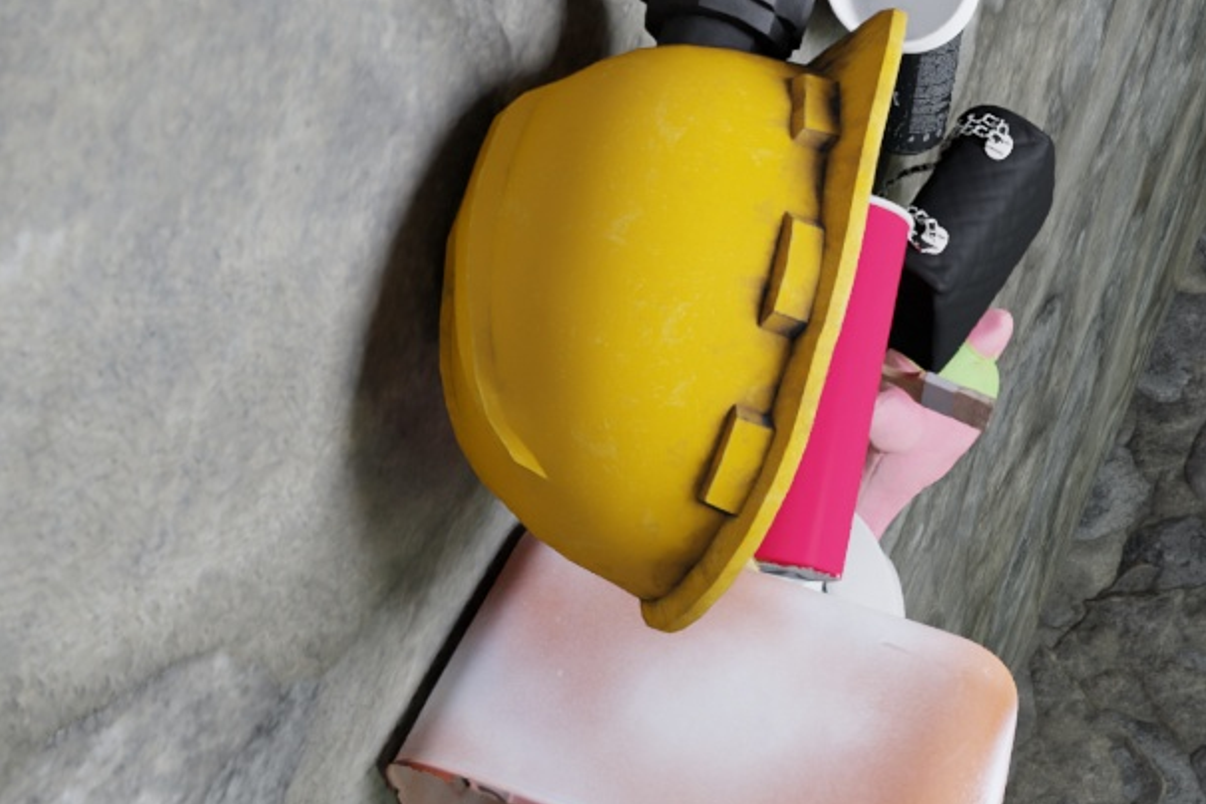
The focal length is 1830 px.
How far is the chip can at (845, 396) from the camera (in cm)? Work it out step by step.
Edge pixels: (908, 218), (791, 578)
Real size across the view ≈ 22.3 cm
Size in the image = √((908 - 791)² + (578 - 218)²) = 379 px
Depth = focal length · real size / size in the image = 1830 · 22.3 / 379 = 107.7 cm
